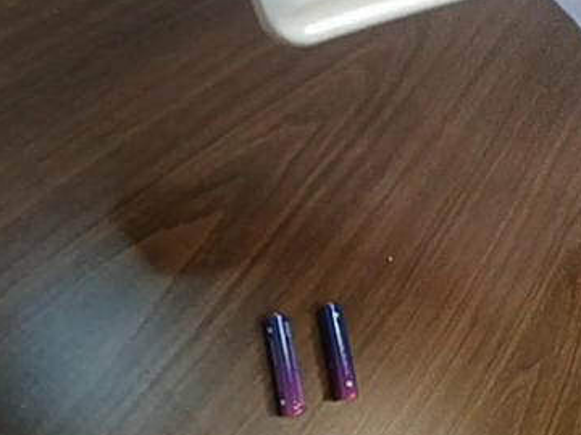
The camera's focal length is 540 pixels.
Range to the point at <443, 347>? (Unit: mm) 264 mm
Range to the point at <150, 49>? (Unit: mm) 270 mm
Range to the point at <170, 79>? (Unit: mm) 266 mm
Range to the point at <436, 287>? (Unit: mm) 278 mm
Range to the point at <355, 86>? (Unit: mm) 318 mm
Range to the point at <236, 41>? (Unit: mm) 296 mm
